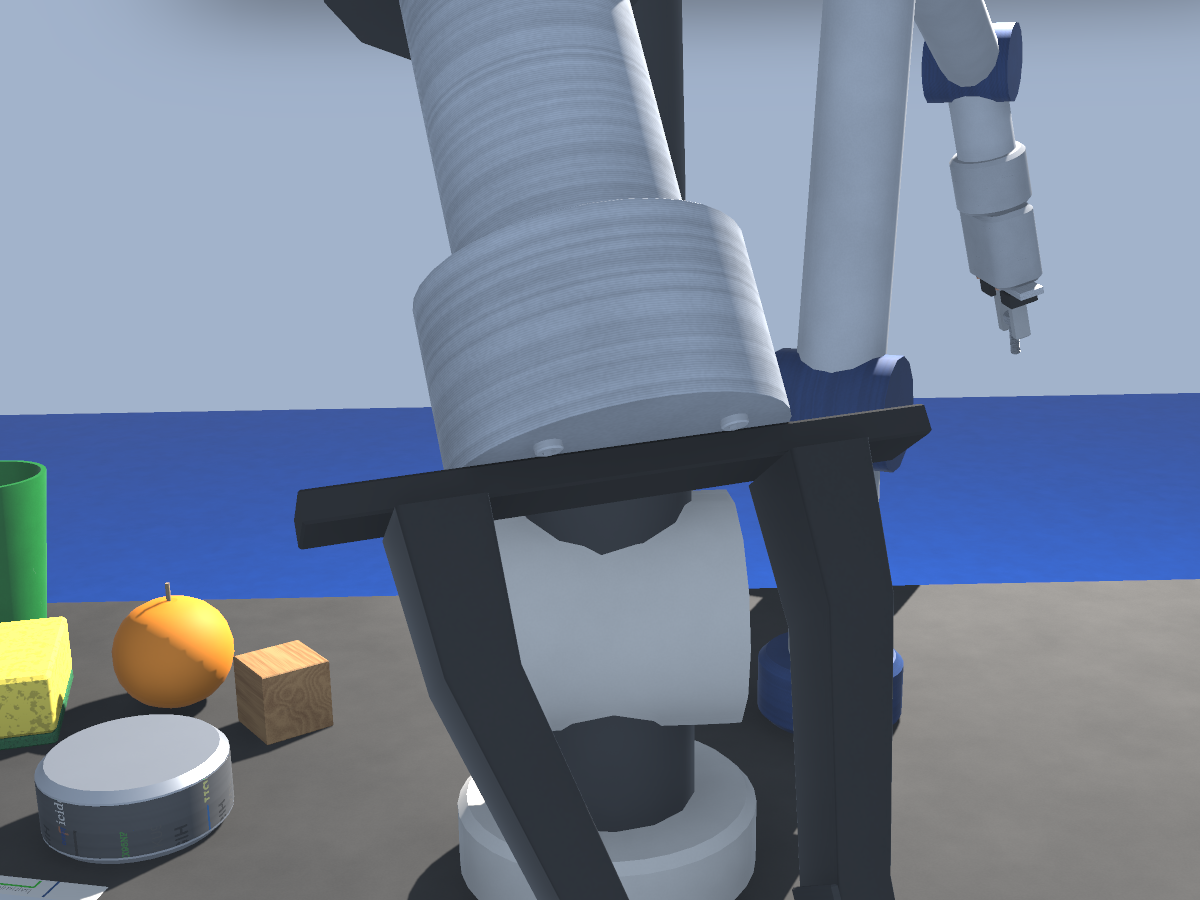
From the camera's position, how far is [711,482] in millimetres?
253

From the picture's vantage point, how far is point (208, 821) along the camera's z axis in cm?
60.9

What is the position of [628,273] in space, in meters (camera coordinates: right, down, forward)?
(0.005, -0.029, 0.222)

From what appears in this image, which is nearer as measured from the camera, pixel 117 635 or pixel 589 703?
pixel 589 703

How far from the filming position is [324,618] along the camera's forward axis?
878mm

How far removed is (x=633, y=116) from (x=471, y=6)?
3.6cm

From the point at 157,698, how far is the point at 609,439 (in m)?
0.56

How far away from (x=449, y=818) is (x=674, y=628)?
0.590 feet

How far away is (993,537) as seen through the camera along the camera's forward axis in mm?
3518

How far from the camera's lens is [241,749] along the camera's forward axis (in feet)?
2.29

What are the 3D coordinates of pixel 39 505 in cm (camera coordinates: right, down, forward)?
(-33.8, 3.3, 81.7)

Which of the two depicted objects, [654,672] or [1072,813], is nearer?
[654,672]

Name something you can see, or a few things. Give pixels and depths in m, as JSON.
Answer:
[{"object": "block", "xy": [283, 691], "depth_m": 0.701}]

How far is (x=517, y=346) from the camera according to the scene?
222 mm

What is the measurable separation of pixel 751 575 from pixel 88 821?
274.2 cm

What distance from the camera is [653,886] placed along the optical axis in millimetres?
524

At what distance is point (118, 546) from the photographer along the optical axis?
3.55 m

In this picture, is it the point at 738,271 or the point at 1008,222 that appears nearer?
the point at 738,271
